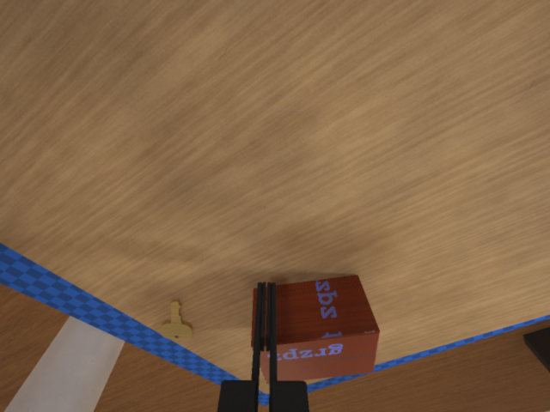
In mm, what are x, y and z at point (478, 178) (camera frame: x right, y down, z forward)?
(113, -15, 138)

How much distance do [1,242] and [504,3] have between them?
10.96 inches

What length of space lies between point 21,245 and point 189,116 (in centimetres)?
14.0

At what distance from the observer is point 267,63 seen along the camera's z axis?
4.06 inches

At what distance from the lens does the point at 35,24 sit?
93mm

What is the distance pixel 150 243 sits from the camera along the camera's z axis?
0.157m

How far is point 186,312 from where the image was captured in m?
0.199

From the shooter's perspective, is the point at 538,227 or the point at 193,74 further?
the point at 538,227

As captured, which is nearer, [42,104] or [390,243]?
[42,104]

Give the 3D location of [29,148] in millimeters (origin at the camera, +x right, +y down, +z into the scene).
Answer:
(-118, -27, 120)

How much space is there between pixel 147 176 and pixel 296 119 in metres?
0.082

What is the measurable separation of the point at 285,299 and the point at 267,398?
0.728 feet

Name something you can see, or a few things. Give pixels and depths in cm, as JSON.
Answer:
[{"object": "box", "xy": [321, 330], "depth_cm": 15.1}, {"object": "key", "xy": [176, 324], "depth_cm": 20.3}]

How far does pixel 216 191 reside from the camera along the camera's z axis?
0.137m

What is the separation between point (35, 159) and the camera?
123 millimetres

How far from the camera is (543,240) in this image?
16.8 cm

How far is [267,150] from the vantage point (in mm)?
125

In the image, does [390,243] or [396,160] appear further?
[390,243]
